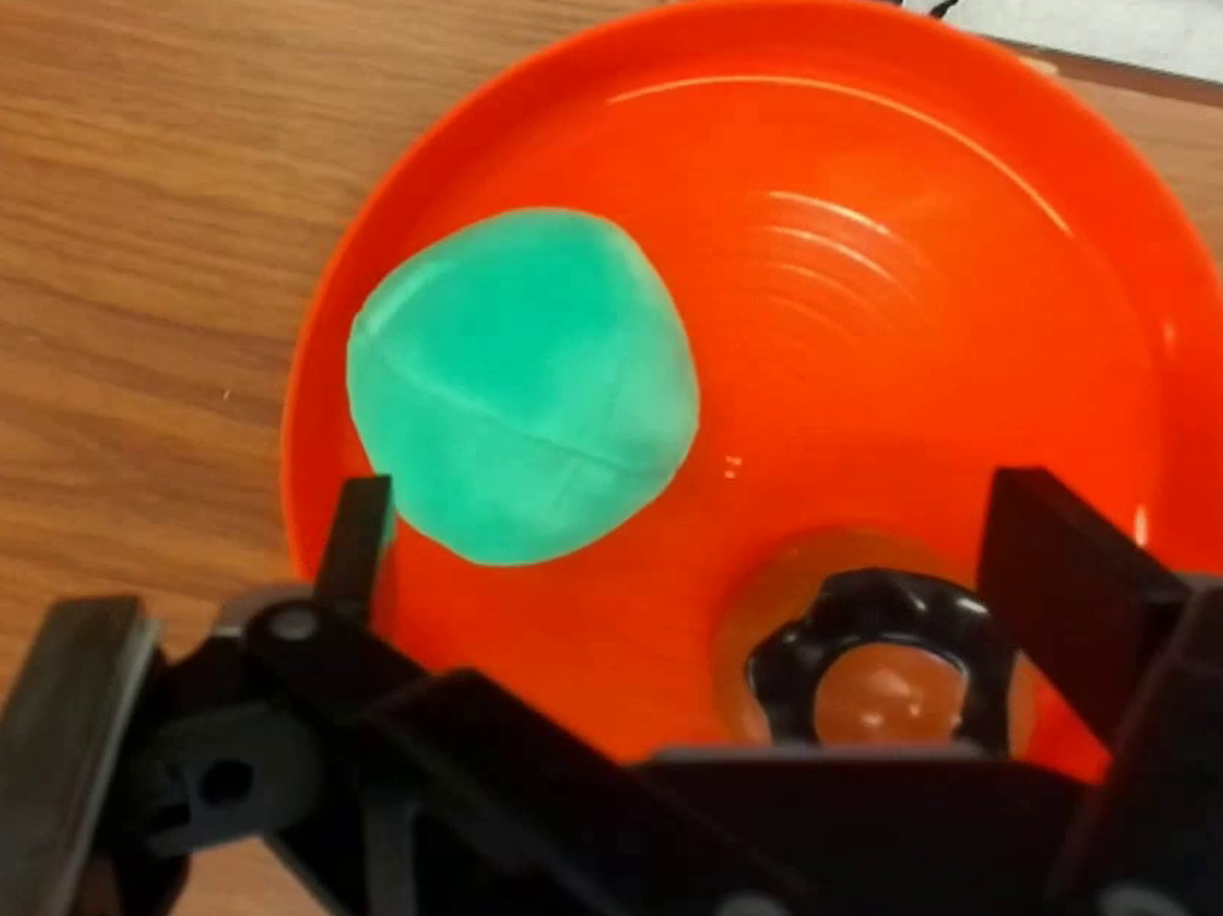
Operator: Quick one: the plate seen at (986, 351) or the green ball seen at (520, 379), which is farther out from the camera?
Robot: plate
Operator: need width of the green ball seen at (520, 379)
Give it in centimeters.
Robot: 5.9
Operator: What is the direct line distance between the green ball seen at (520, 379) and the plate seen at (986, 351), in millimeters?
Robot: 104
